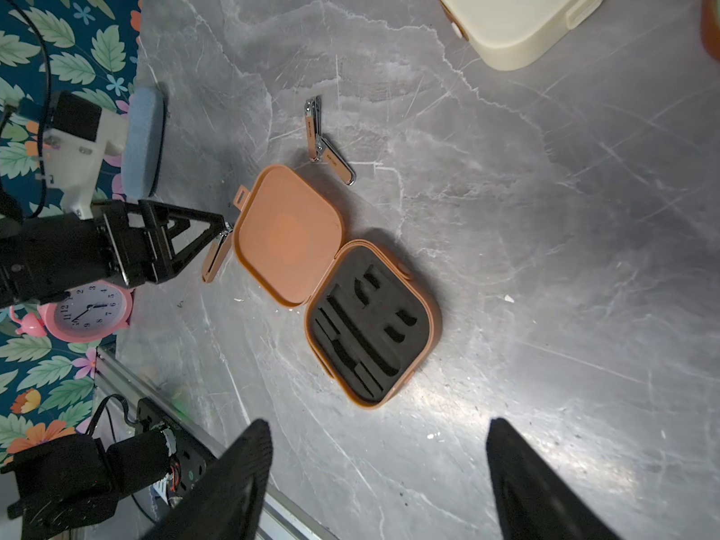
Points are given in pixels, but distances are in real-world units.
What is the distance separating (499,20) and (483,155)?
0.07 meters

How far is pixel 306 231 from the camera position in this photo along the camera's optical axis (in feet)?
0.93

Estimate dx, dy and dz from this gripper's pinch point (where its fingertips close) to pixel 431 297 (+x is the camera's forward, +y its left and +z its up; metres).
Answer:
(0.132, -0.053, 0.030)

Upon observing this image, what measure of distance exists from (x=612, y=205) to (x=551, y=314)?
2.68 inches

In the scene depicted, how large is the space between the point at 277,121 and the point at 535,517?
0.36m

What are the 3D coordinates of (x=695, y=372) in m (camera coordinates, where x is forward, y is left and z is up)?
(0.155, -0.175, -0.050)

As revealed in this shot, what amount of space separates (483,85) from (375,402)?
0.23 metres

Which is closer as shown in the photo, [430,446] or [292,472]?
[430,446]

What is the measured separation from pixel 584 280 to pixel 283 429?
298 mm

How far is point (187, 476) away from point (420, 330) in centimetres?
39.0

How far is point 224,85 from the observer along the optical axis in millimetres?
389

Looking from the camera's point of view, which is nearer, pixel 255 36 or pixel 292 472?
pixel 292 472

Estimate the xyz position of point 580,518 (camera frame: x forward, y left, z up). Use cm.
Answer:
(6.0, -4.4, -4.6)

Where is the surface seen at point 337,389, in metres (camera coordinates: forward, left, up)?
(0.282, 0.020, -0.103)

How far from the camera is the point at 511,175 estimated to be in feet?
0.66

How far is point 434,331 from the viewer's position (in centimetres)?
21.5

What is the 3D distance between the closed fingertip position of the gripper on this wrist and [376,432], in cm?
18.2

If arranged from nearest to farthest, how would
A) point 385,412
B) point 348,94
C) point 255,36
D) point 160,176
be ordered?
point 385,412, point 348,94, point 255,36, point 160,176

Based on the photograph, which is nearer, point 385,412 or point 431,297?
point 431,297

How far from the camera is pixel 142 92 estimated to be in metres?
0.46

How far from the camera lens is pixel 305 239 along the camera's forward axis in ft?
0.93

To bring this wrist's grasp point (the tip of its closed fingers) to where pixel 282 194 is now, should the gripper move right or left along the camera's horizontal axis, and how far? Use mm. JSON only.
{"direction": "left", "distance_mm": 77}

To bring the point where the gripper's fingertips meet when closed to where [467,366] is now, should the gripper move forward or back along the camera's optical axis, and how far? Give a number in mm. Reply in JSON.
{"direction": "forward", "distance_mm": 122}

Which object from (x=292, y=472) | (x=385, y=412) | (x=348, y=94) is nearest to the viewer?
(x=385, y=412)

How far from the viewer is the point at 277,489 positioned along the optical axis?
0.33m

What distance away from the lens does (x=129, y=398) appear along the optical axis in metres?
0.54

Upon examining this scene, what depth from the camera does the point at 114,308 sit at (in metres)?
0.53
